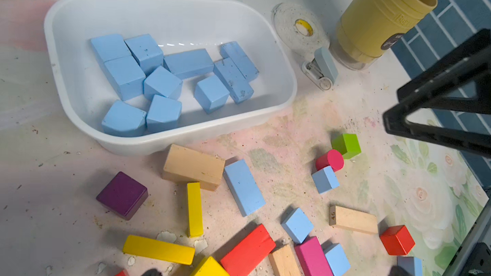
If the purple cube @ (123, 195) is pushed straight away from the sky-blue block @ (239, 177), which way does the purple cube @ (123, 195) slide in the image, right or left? left
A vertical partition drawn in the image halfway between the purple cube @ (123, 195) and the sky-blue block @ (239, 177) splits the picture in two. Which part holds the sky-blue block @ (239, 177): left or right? right
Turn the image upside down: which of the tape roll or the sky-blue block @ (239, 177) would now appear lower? the tape roll
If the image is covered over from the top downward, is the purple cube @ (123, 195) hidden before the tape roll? no
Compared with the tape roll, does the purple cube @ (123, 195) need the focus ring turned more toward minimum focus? yes
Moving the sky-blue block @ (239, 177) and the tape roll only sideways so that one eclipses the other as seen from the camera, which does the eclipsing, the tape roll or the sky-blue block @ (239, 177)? the sky-blue block
